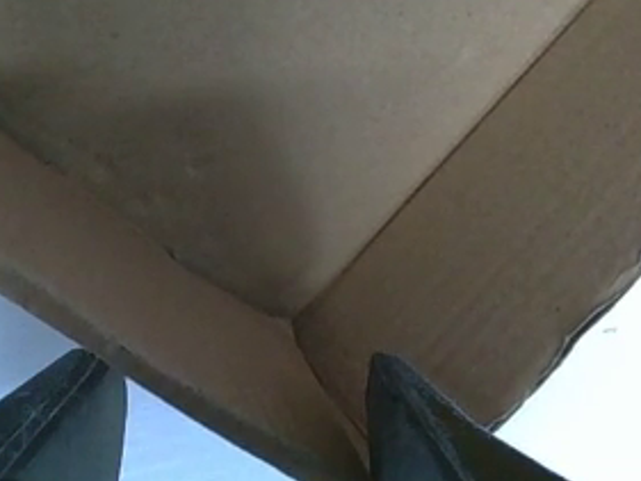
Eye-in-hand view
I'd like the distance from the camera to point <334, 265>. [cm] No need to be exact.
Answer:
18 centimeters
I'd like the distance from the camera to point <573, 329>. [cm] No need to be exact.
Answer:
14 centimeters
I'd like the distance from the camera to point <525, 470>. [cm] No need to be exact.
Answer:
9 centimeters
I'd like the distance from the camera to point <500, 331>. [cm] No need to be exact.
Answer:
15 centimeters
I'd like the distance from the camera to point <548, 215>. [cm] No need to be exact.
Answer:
16 centimeters
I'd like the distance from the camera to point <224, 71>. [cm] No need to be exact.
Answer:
16 centimeters
